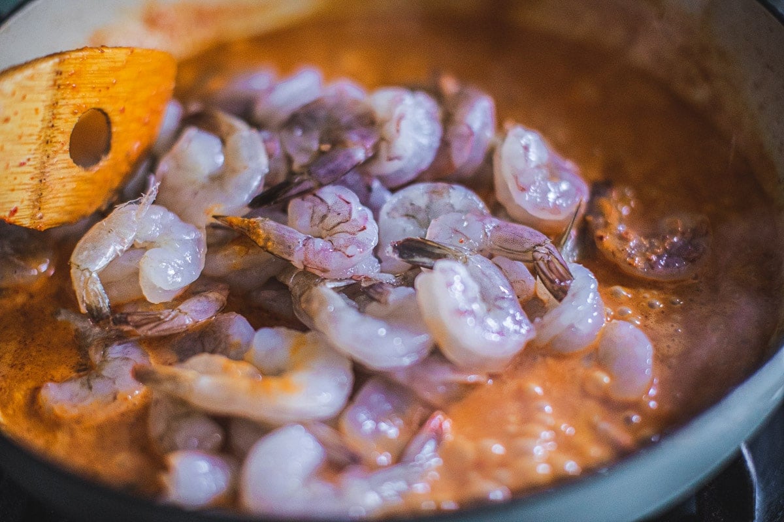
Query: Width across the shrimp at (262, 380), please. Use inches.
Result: About 1.1 inches
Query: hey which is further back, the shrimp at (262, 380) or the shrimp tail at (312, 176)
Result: The shrimp tail
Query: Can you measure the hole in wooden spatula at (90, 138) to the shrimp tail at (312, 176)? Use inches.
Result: About 3.5 inches
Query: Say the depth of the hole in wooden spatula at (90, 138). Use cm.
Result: About 38.8 centimeters
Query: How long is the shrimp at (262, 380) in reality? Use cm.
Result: About 6.5 centimeters
